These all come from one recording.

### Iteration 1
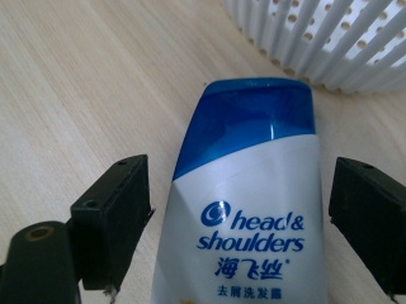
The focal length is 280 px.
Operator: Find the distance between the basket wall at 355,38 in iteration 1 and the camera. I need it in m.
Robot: 0.085 m

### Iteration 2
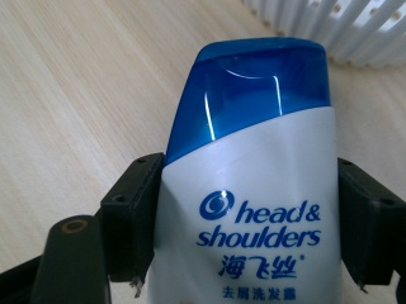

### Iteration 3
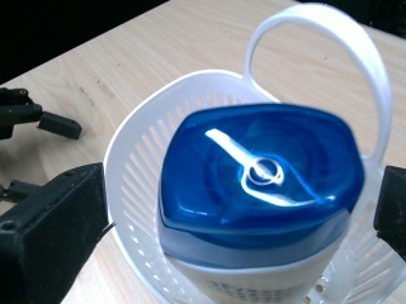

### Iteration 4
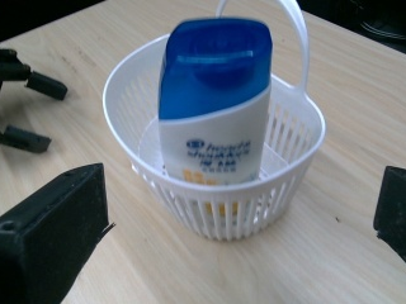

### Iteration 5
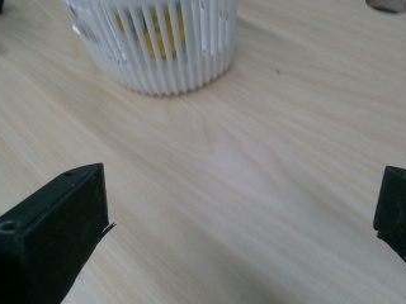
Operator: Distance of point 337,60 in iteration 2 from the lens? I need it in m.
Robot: 0.109 m
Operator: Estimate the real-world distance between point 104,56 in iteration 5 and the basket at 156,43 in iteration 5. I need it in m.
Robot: 0.054 m
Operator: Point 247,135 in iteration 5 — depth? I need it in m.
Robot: 0.212 m
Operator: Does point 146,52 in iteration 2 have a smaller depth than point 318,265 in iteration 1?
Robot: no
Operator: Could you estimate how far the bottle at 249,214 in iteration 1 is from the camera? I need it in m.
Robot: 0.086 m
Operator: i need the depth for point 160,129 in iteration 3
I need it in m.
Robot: 0.191 m
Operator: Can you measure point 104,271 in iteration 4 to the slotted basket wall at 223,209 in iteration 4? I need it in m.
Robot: 0.117 m
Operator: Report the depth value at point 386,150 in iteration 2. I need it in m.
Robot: 0.109 m
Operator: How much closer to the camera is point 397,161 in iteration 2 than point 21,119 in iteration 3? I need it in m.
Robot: 0.175 m
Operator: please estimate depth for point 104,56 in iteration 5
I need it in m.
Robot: 0.223 m
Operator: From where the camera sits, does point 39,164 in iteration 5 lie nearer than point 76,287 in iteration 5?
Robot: no
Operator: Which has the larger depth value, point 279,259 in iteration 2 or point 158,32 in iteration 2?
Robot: point 158,32 in iteration 2
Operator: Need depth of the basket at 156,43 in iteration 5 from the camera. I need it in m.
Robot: 0.195 m
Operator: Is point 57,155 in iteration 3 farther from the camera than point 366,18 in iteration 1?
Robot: yes
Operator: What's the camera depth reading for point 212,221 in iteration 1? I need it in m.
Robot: 0.089 m
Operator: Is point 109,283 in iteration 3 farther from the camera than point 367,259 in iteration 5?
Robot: yes
